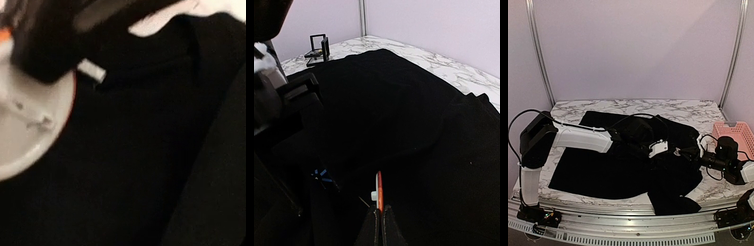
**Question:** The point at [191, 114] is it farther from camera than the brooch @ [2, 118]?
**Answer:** yes

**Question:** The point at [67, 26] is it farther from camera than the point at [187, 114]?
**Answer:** no

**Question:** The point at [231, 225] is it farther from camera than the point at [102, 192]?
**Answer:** no

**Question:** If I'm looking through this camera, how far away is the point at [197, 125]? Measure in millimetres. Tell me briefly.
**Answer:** Depth: 169 mm.

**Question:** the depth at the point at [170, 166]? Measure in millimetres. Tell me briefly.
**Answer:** The point at [170, 166] sits about 162 mm away.

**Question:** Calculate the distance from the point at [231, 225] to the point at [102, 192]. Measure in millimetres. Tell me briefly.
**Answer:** ~67 mm

